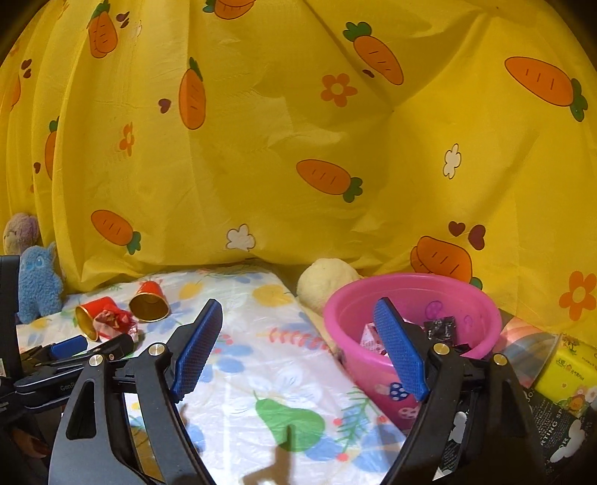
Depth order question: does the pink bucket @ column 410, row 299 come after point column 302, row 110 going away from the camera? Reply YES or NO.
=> NO.
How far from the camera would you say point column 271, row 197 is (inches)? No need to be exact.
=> About 20 inches.
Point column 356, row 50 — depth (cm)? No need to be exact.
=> About 35 centimetres.
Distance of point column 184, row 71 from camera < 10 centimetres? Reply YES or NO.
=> NO.
